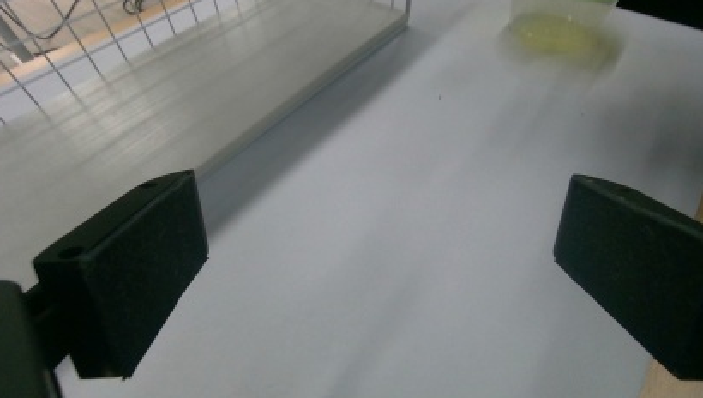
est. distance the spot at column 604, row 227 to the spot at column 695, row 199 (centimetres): 25.2
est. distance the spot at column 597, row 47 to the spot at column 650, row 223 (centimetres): 37.4
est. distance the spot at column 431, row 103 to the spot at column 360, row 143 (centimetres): 7.3
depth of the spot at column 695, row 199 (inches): 9.5
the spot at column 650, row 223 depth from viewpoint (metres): 0.060
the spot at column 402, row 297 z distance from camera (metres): 0.206
